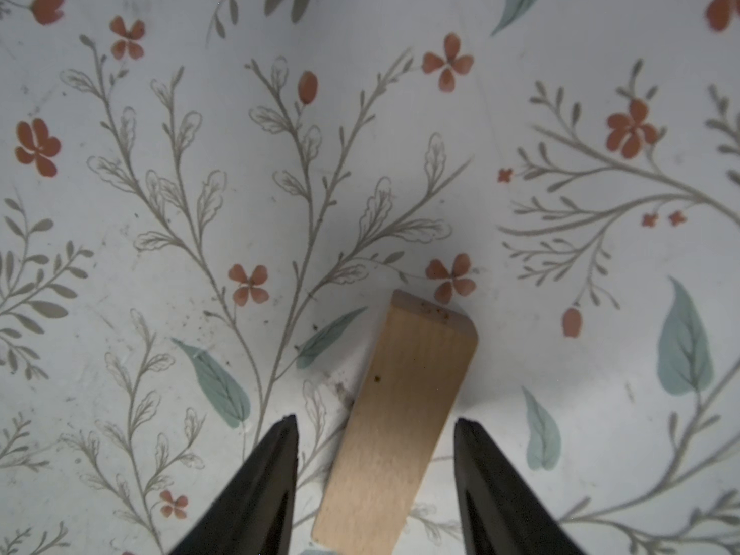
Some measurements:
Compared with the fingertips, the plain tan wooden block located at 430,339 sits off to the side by 1.2 centimeters to the right.
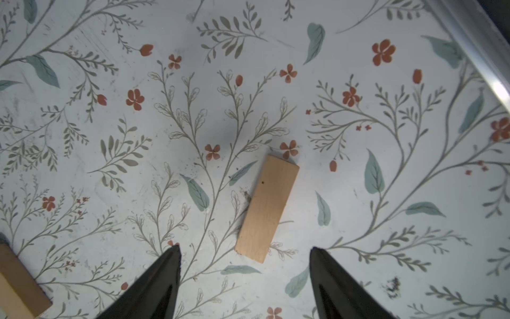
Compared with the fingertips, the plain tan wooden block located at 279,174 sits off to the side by 2.2 centimeters to the right.
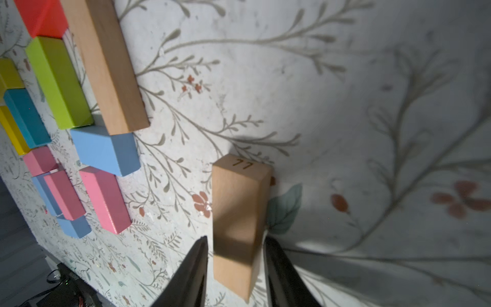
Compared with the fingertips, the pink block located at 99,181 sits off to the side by 12.0 centimeters to the left.
